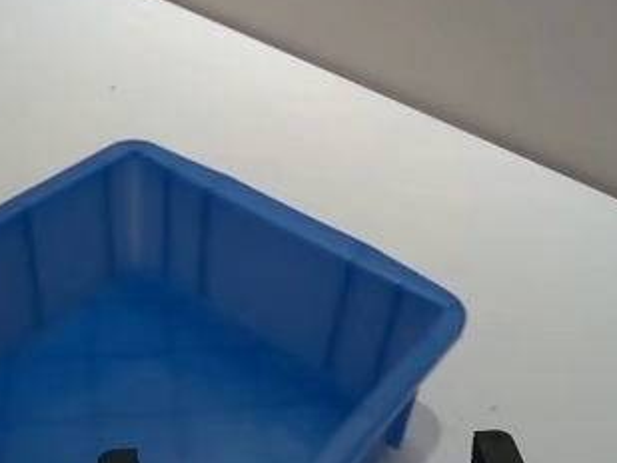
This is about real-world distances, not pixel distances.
Say how far the spot at pixel <162, 238> is from the spot at pixel <466, 376>. Answer in a sentence.
=> My estimate is 15.9cm.
Say how far the spot at pixel <306, 168> is from the spot at pixel <510, 54>. Answer in a sentence.
=> My estimate is 16.0cm.
Say how far the spot at pixel <272, 8> is from the spot at pixel <284, 430>. Answer in a sentence.
=> My estimate is 40.3cm.
What is the depth value of the spot at pixel <272, 8>? Tell me briefly.
=> 63.5cm from the camera.
Next: the spot at pixel <288, 106> or the spot at pixel <466, 376>, which is closer to the camera? Answer in a sentence.
=> I'd say the spot at pixel <466, 376>.
